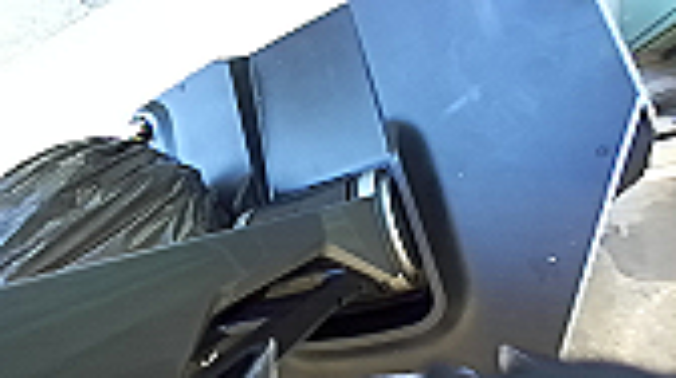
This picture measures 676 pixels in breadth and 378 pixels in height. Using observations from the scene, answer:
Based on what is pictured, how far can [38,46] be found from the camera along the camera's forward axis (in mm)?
1119

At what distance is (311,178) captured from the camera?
19.10 inches

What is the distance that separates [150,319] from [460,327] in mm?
317

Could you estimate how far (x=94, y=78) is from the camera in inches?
40.30

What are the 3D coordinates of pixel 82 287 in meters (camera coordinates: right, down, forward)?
(-0.072, 0.028, 0.102)

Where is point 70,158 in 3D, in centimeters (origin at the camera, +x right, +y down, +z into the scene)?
(-23.9, -2.7, 32.6)

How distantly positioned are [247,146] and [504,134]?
13.00 inches

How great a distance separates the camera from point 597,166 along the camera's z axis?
13.14 inches

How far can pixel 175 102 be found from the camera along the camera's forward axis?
1.837 feet

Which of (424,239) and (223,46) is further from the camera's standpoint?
(223,46)

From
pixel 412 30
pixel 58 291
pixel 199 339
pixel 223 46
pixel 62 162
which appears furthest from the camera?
pixel 223 46

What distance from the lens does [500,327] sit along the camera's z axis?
13.78 inches

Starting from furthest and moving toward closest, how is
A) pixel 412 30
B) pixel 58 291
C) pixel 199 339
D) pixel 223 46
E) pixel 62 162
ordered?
pixel 223 46 > pixel 412 30 > pixel 62 162 > pixel 199 339 > pixel 58 291

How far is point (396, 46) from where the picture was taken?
1.377 feet

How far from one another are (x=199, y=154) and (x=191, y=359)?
44.1 cm

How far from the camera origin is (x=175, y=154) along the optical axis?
1.819 ft

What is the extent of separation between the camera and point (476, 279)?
35.9 cm

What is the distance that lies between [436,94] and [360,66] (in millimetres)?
125

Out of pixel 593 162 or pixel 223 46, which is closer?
pixel 593 162

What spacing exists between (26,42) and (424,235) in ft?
4.659

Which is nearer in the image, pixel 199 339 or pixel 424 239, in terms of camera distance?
pixel 199 339

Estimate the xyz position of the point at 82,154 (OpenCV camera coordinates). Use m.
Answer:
(-0.232, -0.031, 0.331)

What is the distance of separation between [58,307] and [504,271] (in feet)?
1.161
